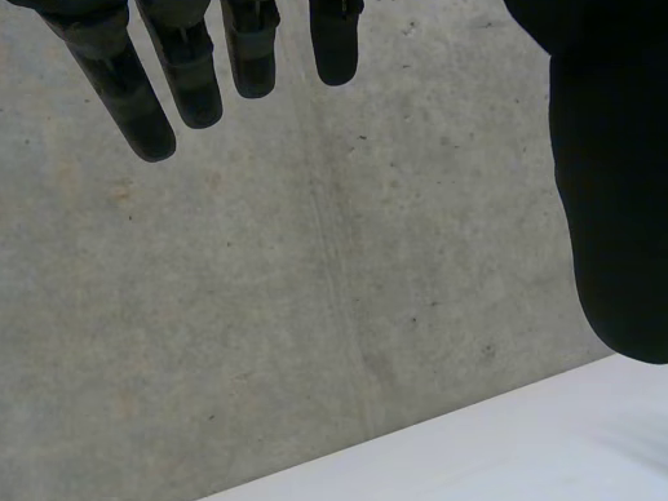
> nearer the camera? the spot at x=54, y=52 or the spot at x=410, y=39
The spot at x=54, y=52.
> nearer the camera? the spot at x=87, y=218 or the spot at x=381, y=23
The spot at x=87, y=218.
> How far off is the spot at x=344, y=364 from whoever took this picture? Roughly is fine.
713 millimeters.
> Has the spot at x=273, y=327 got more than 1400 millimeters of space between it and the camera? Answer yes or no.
No.
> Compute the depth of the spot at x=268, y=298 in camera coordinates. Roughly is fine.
684 millimeters.
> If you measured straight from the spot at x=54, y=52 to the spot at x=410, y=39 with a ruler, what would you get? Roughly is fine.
462 millimeters.
